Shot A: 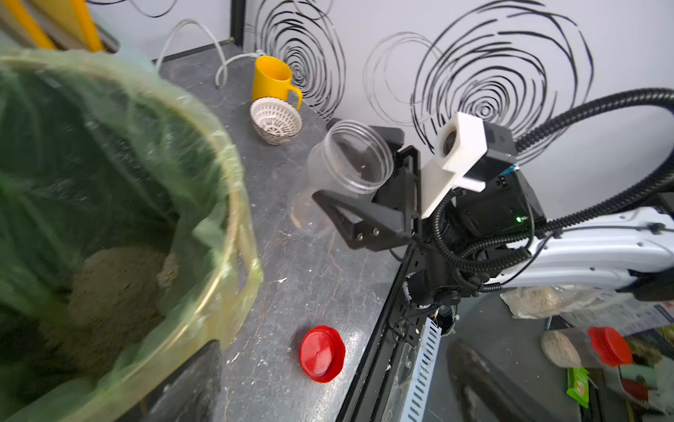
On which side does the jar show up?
right

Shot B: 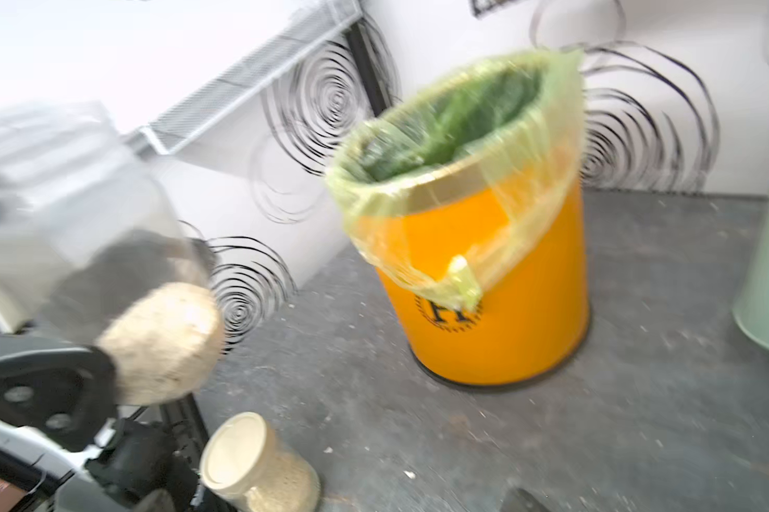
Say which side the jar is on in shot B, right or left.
left

